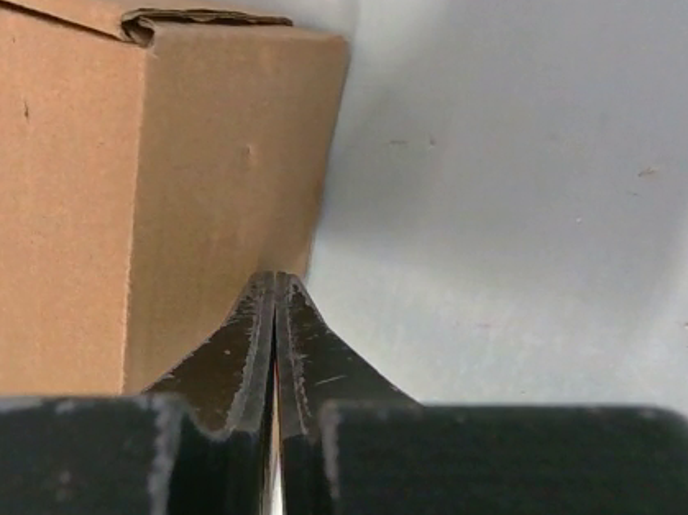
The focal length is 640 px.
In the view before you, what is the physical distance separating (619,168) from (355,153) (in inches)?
2.18

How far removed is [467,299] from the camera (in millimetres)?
148

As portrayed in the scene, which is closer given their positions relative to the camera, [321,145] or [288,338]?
[288,338]

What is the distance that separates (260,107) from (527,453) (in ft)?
0.33

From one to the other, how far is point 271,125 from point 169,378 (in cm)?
6.0

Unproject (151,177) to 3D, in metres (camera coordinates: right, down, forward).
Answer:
(-0.033, -0.014, 0.110)

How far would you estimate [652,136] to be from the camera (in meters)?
0.12

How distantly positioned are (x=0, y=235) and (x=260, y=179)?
61mm

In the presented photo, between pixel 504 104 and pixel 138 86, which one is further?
pixel 504 104

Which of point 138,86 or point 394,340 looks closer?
point 138,86

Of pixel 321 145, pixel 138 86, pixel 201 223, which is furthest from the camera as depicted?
pixel 321 145

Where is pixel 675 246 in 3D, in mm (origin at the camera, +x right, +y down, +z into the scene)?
(60, -2, 124)

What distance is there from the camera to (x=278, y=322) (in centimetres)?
11.4

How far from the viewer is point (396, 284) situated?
0.15 m

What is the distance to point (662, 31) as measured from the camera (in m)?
0.12

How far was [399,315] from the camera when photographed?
0.516ft

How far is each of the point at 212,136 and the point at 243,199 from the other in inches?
0.75

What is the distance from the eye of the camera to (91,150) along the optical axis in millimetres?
111

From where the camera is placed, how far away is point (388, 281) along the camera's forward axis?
156mm

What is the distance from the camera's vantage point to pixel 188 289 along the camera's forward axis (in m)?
0.13

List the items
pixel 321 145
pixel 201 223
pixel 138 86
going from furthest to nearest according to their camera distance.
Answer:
pixel 321 145 > pixel 201 223 > pixel 138 86

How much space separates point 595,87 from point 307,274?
0.08m

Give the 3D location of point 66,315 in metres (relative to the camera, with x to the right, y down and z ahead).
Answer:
(-0.059, 0.012, 0.133)
